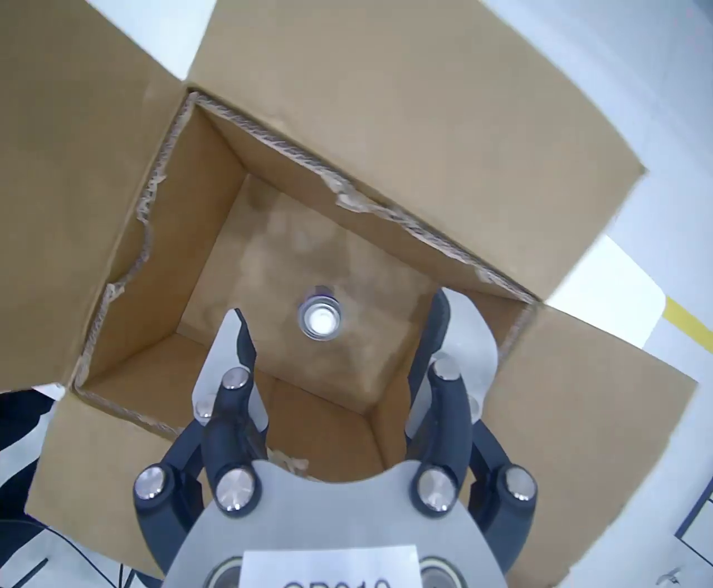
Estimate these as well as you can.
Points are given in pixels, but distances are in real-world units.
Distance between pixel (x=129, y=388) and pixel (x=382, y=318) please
Somewhere around 11 inches.
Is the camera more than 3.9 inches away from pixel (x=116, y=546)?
Yes.
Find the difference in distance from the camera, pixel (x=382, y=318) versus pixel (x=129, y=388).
Estimated 6 inches.
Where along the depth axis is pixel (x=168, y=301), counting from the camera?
Maybe 11 inches.
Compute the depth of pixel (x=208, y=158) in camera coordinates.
It's about 9 inches away.
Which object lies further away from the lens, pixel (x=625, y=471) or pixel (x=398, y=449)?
I think pixel (x=398, y=449).
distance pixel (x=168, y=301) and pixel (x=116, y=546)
That's roughly 8 inches.
